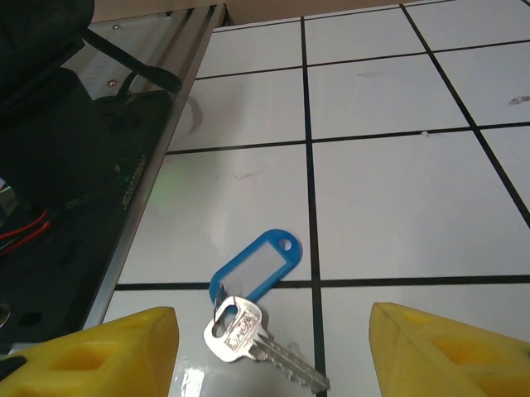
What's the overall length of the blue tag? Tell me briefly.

The length of the blue tag is about 42 mm.

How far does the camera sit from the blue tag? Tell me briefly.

The estimated depth of the blue tag from the camera is 156 mm.

